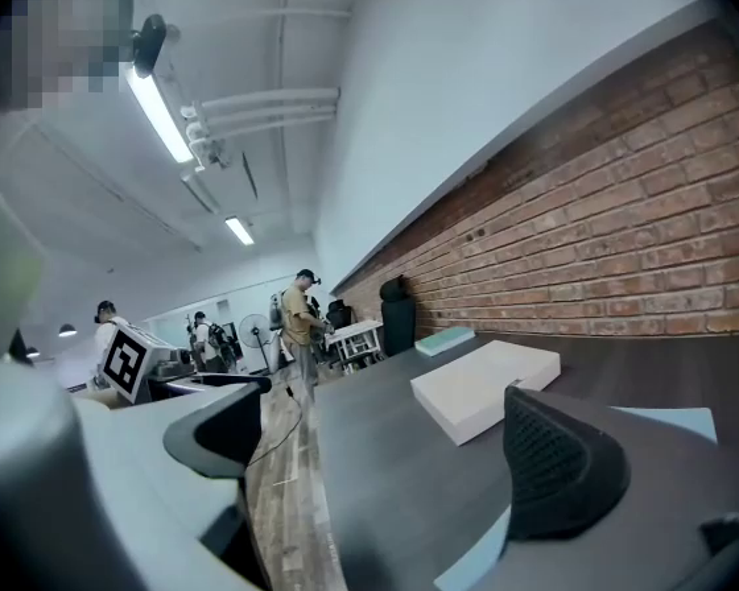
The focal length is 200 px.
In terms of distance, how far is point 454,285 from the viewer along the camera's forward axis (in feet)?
3.218

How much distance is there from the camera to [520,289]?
0.633 meters

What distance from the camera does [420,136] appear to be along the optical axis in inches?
27.48

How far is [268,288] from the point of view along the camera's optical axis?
437.2 centimetres

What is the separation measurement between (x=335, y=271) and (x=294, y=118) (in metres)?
2.215

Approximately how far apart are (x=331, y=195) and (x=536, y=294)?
2.303 metres

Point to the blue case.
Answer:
(676,418)

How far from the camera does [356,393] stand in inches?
27.10

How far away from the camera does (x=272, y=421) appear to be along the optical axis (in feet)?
6.681

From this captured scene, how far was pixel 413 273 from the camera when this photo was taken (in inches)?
52.19

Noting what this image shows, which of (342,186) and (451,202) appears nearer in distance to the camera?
(451,202)

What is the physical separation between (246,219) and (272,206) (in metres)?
0.559

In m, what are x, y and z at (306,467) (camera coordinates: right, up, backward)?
(-0.483, -1.286, -1.193)

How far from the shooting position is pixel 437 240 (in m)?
1.014

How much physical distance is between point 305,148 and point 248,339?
158.04 inches

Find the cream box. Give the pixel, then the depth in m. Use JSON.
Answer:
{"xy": [484, 384], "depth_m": 0.381}

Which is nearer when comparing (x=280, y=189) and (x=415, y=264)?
(x=415, y=264)

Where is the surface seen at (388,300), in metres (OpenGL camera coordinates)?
(0.146, -0.035, -1.510)

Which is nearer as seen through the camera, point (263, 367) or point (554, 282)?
point (554, 282)
